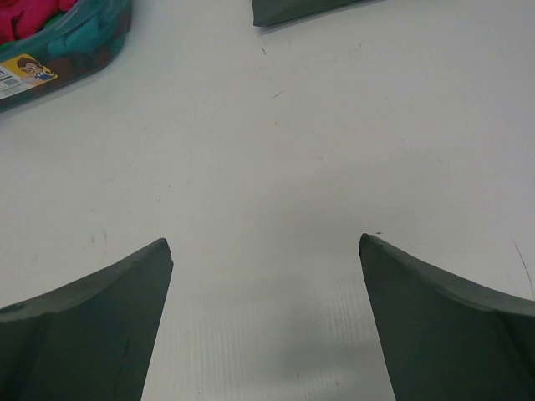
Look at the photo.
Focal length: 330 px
Query: What's the remaining forward stroke to the sticker seen at (27,70)?
Result: 314 millimetres
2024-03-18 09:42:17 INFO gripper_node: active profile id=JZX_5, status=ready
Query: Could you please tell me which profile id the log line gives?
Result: JZX_5
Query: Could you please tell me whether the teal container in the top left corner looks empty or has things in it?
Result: It has things in it
Query: I'm aiming for the sticker seen at (27,70): left or right from here?
Result: Left
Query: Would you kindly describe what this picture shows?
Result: A scuffed white surface is seen between two dark gripper fingers, with a teal container of colourful items at the top left and part of a dark green object at the top edge.
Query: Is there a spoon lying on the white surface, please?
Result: No, there is no spoon on the white surface.
